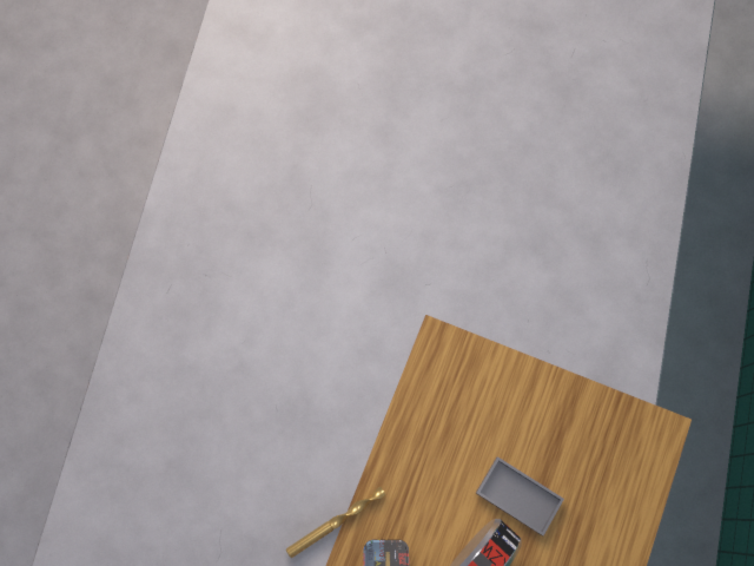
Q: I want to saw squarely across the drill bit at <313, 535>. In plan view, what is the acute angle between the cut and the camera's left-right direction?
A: 54°
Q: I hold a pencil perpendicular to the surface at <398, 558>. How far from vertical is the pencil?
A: 0°
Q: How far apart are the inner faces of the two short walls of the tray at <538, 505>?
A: 76 mm
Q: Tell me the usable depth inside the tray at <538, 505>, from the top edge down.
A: 10 mm
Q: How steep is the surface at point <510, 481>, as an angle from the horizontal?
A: 0°
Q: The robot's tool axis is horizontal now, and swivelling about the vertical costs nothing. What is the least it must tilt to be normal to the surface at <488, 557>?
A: 84°
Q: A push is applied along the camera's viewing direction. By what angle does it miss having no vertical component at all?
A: 75°
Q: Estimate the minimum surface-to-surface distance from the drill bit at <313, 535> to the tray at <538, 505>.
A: 95 mm
